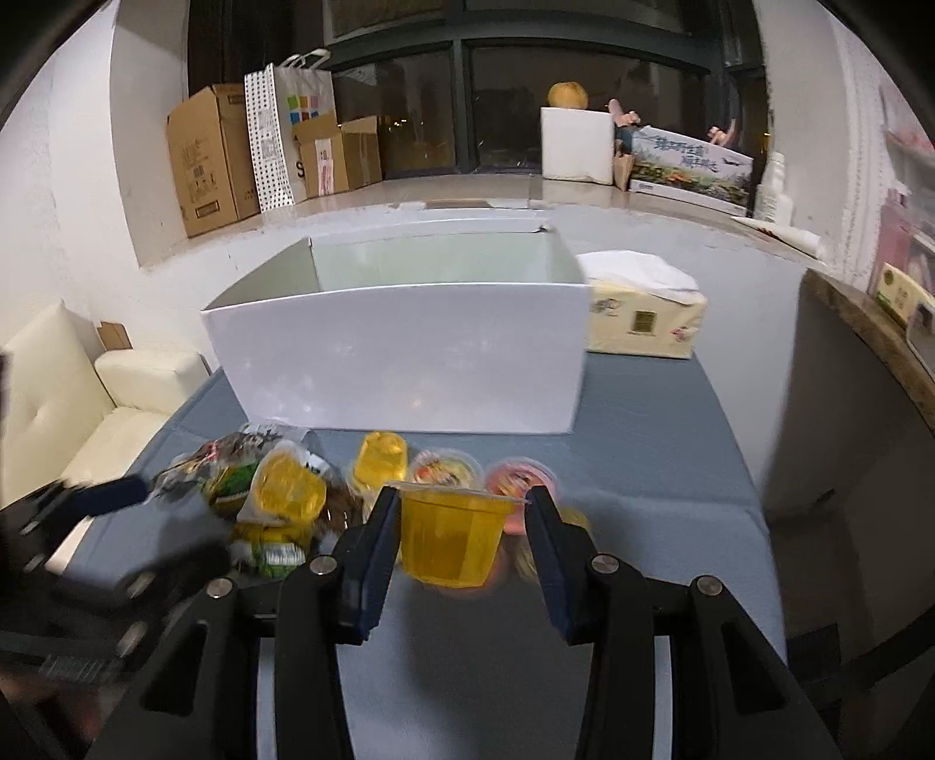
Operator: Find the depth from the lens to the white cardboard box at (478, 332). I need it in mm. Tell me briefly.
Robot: The white cardboard box at (478, 332) sits about 216 millimeters away.
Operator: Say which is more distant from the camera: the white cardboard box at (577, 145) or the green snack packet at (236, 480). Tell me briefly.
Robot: The farther one is the white cardboard box.
